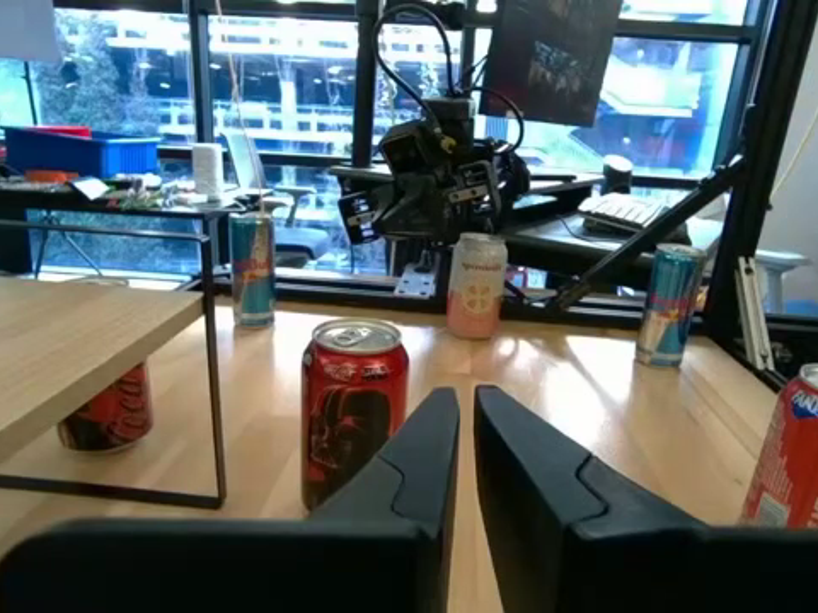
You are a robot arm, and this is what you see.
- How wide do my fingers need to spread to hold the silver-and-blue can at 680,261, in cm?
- Around 5.1 cm, I'd say.
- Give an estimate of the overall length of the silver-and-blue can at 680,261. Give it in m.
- Looks like 0.137 m.
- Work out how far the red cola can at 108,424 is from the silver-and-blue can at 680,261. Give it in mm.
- Roughly 569 mm.
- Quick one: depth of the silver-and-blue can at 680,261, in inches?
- Roughly 23.6 in from the viewpoint.
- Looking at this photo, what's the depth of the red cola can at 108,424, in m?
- Roughly 0.398 m.
